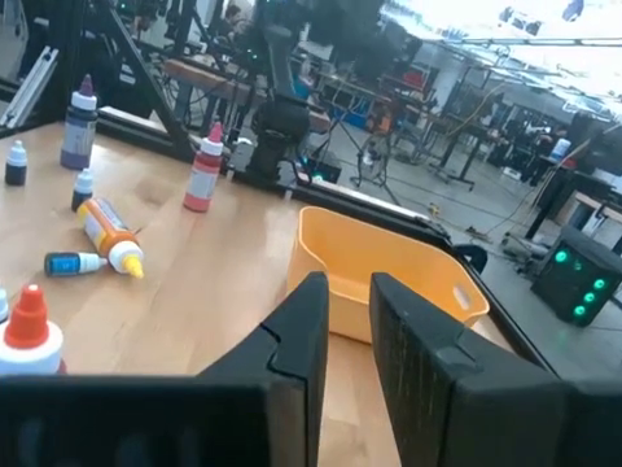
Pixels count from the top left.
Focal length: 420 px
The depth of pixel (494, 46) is 396.7 cm.
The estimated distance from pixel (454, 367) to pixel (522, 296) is 395.3 cm.
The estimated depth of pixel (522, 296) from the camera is 355.8 cm.
